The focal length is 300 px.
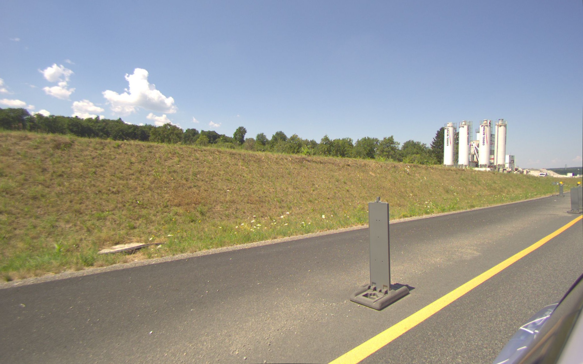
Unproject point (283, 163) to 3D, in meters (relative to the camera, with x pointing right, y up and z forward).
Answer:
(-0.24, 0.82, 16.51)

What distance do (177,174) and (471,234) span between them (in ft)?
33.0

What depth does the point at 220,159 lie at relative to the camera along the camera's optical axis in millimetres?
14087

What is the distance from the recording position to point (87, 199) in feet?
29.5

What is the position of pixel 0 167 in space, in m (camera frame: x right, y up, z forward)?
(-8.15, 0.31, 8.55)

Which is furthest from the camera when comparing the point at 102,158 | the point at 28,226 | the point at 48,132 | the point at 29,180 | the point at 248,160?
the point at 248,160

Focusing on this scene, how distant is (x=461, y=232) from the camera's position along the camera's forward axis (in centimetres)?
873

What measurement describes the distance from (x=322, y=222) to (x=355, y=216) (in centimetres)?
280

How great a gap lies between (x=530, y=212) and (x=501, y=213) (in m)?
1.92

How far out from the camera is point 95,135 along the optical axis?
11211 mm

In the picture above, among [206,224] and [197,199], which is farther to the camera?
[197,199]

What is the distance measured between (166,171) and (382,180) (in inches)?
560

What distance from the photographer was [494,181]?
3559cm

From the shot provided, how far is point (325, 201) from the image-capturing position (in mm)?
14654

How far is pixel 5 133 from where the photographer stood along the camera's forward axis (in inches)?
382

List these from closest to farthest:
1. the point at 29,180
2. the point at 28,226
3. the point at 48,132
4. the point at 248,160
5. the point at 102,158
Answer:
the point at 28,226 < the point at 29,180 < the point at 102,158 < the point at 48,132 < the point at 248,160

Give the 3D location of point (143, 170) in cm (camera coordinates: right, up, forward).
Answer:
(-525, 27, 1100)

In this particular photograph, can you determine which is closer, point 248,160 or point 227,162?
point 227,162

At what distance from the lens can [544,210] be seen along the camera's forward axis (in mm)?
14747

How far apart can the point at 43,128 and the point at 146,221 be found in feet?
18.0

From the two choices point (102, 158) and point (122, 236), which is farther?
point (102, 158)

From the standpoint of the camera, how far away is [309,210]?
520 inches

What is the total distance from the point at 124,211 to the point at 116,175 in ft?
6.02
